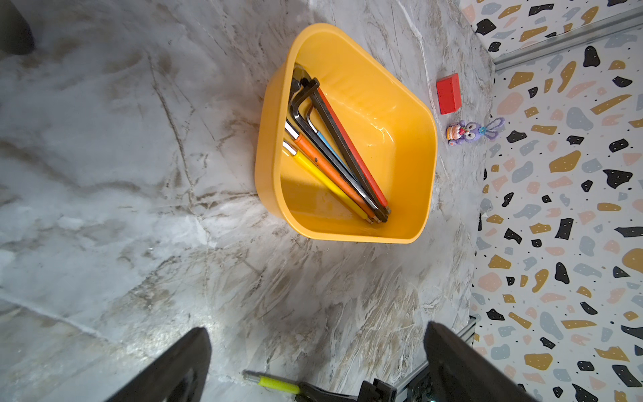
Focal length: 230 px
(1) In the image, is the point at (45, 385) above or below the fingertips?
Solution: below
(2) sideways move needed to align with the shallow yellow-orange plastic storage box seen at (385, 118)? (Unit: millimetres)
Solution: 92 to the right
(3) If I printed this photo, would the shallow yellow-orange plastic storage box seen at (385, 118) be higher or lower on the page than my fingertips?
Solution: higher
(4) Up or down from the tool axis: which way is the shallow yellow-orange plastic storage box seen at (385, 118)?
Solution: up
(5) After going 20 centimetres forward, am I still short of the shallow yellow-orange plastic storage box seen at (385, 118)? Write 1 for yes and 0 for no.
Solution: 1
